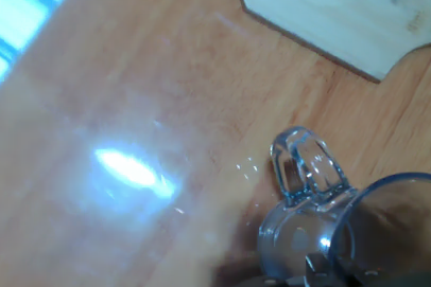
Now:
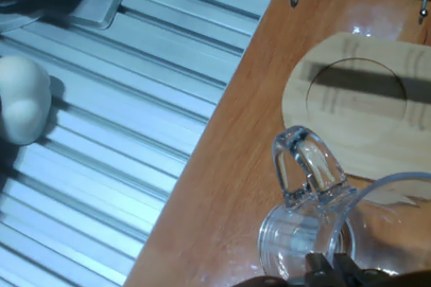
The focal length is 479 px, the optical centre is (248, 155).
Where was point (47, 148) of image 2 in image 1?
out of view
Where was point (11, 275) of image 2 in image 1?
out of view
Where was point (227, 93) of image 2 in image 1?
out of view
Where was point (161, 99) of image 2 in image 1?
out of view
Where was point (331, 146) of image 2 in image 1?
out of view
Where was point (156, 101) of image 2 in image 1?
out of view
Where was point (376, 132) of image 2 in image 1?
out of view
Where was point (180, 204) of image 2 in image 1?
[70, 21]
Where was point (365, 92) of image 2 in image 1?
out of view
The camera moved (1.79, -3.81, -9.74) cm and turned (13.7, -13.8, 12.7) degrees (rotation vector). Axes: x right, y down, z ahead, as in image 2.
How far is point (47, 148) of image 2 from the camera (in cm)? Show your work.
Same point in image 1: out of view, so can't triangulate
Depth ≈ 52.3 cm
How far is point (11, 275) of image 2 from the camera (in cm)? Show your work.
Same point in image 1: out of view, so can't triangulate
Depth ≈ 48.1 cm
